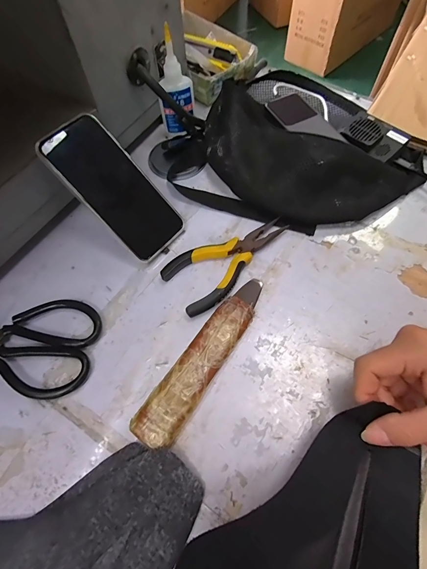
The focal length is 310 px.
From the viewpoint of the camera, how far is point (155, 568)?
9.22 inches

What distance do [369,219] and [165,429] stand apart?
13.08 inches

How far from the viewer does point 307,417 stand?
0.287 m

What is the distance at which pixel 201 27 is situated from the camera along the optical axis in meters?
0.534

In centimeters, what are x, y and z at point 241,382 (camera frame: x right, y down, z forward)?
(2.8, 9.5, 30.3)

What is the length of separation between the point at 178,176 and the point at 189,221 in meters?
0.080

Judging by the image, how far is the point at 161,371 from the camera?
1.017ft

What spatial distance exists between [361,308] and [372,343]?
4.0 centimetres

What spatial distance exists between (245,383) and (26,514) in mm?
213

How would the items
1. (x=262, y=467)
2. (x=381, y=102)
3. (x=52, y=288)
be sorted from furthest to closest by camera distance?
1. (x=381, y=102)
2. (x=52, y=288)
3. (x=262, y=467)

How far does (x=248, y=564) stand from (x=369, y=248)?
325mm

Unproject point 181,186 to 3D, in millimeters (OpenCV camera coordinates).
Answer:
(-43, -133, 419)

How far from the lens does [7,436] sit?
287 mm

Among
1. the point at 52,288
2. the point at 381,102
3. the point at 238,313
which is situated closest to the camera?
the point at 238,313

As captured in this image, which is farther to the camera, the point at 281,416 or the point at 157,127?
the point at 157,127

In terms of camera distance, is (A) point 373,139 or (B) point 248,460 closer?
(B) point 248,460

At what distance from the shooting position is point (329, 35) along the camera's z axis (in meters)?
1.642

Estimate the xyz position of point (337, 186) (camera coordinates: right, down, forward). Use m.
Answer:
(0.150, -0.118, 0.374)

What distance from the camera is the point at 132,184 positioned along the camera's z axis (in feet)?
1.171

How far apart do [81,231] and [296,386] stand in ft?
1.019

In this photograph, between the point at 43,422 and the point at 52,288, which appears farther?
the point at 52,288

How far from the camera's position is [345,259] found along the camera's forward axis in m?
0.362

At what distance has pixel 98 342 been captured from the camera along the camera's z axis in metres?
0.326
